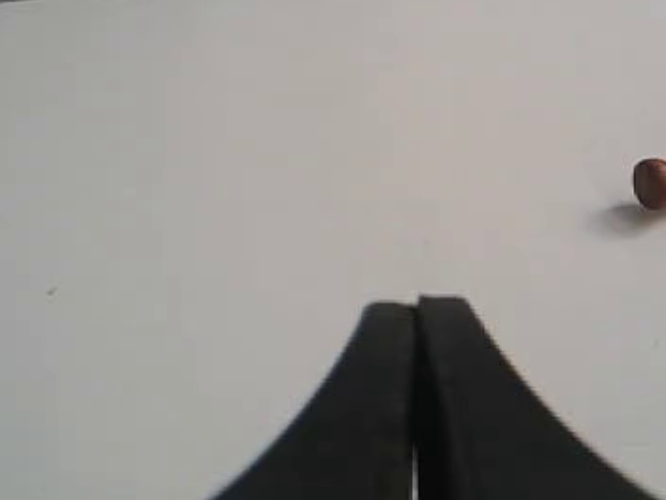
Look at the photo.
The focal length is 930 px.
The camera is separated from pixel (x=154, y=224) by 459mm.
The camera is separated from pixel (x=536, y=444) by 81mm.
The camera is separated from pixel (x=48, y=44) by 598mm.
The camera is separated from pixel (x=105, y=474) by 365mm.
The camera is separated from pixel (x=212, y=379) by 382mm.
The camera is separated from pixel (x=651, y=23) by 525mm.
